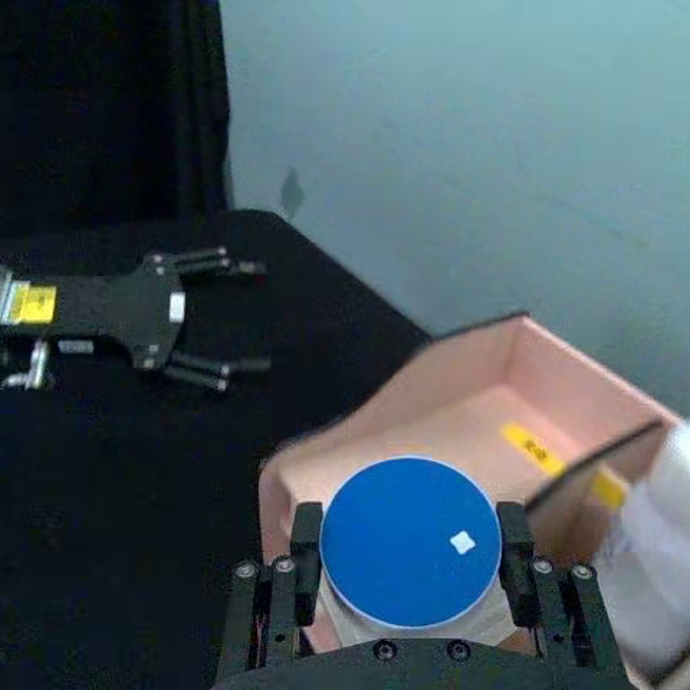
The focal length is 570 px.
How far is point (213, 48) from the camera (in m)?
0.852
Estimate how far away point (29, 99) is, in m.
0.777
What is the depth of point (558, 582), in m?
0.133
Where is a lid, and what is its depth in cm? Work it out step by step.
Location: (411, 541)
Edges: (321, 543), (500, 543)
Size in the image = 500 − 321 = 179 px
True size ≈ 4.7 cm
Distance from the camera = focal length × true size / size in the image = 570 × 4.7 / 179 = 15.0 cm
